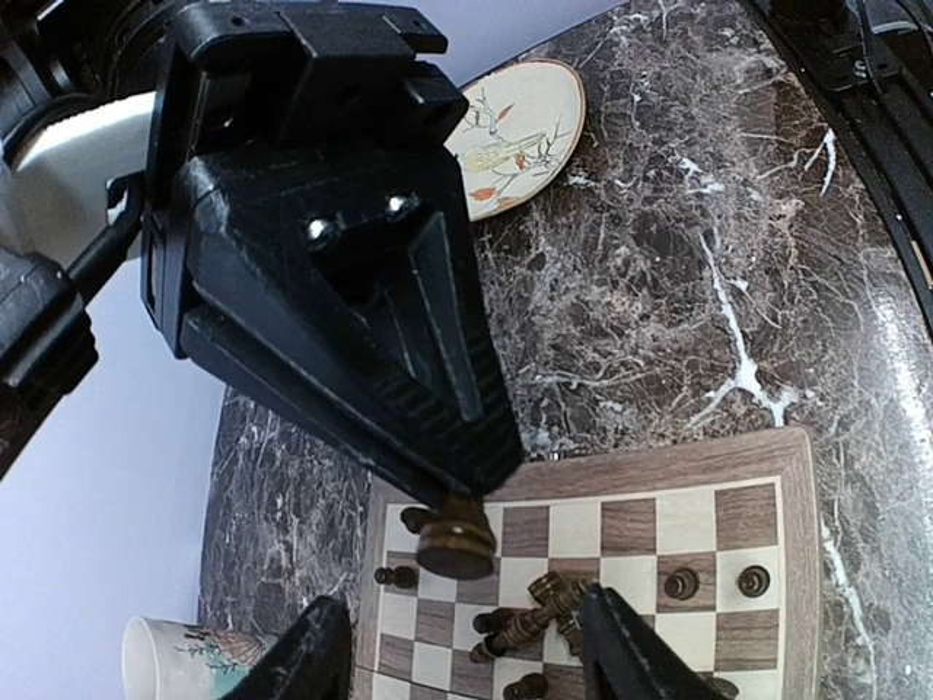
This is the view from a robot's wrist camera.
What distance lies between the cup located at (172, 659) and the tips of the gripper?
0.330 m
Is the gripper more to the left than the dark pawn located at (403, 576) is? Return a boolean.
false
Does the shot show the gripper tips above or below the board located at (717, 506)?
below
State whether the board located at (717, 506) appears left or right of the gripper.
right
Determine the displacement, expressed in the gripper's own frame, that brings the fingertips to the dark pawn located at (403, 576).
left: 0.036 m, down: 0.165 m, forward: 0.151 m
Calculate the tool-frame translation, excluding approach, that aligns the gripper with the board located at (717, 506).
right: 0.124 m, down: 0.066 m
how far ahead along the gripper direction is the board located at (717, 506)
0.100 m
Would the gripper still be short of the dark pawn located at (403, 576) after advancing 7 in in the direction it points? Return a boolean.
false
